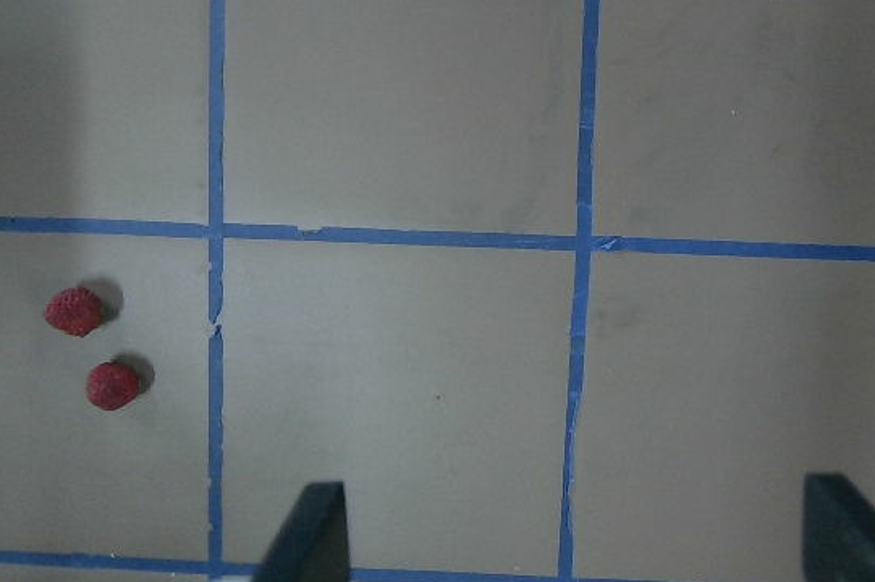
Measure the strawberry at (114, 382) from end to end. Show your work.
True size ≈ 3.0 cm
Opposite edges: (114, 362), (114, 409)
Size in pixels = 409 - 362 = 47 px
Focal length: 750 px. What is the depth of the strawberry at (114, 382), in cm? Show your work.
Depth = focal length · true size / size in pixels = 750 · 3.0 / 47 = 47.9 cm
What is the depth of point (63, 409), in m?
0.511
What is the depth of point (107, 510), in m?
0.516
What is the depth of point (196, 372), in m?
0.508
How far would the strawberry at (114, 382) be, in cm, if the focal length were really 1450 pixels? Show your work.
Depth = focal length · true size / size in pixels = 1450 · 3.0 / 47 = 92.6 cm
